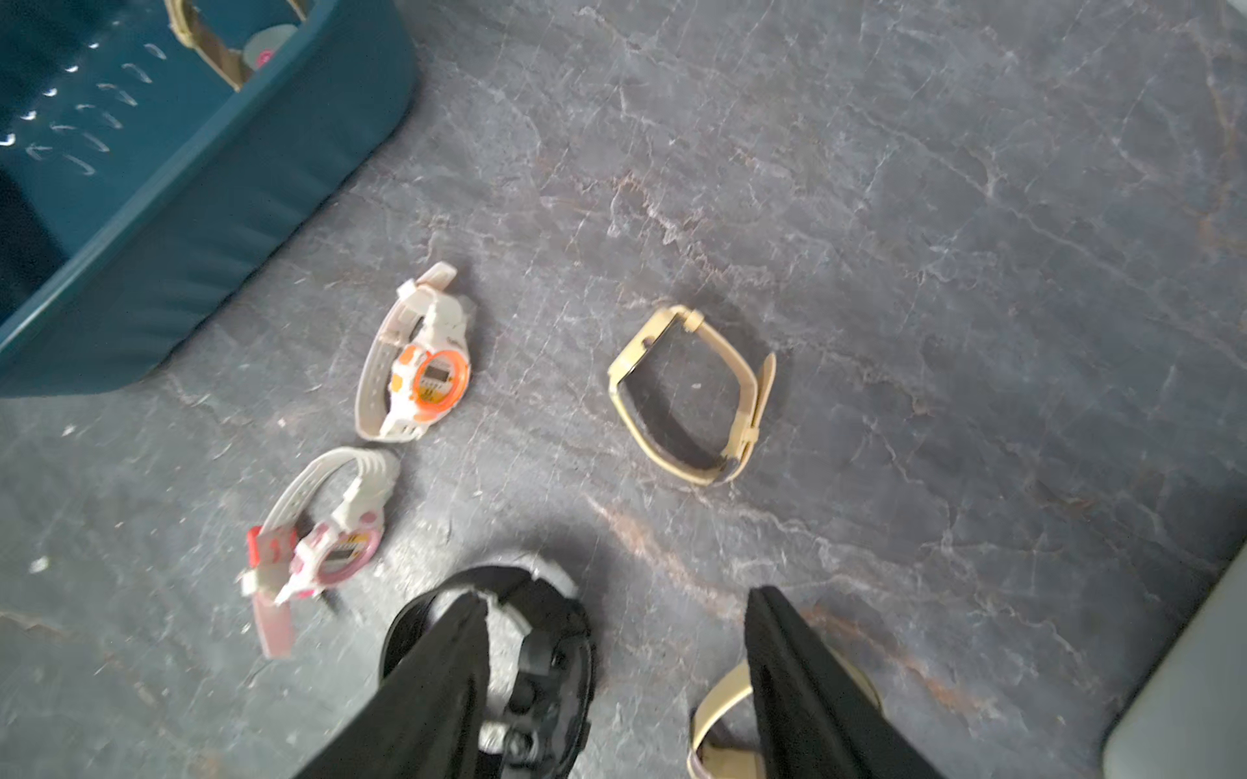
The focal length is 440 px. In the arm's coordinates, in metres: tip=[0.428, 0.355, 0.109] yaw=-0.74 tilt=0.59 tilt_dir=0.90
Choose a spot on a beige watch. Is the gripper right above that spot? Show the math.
Beige watch: pixel (755, 385)
Where the gripper would land: (625, 531)
Offset right in the picture: about 0.051 m
Offset up in the picture: about 0.057 m
Picture right, in the arm's axes = (cos(yaw), sin(yaw)) = (cos(-0.74), sin(-0.74)) = (0.738, -0.674)
Picture up, in the arm's axes = (-sin(yaw), cos(yaw)) = (0.674, 0.738)
Move = offset right * picture right + offset up * picture up = 0.051 * (0.738, -0.674) + 0.057 * (0.674, 0.738) = (0.076, 0.008) m
Target = tip + move = (0.428, 0.355) + (0.076, 0.008) = (0.504, 0.363) m
Length of the move = sqrt(0.076^2 + 0.008^2) = 0.076 m
Lined up (within 0.02 m)? 0.076 >= 0.02, so no
